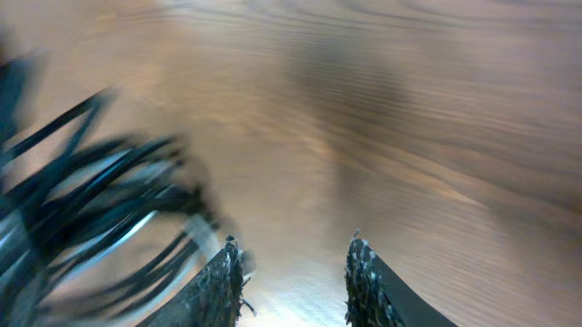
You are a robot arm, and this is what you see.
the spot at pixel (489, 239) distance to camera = 0.248m
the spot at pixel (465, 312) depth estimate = 0.235m
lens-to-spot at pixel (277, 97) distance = 0.420m
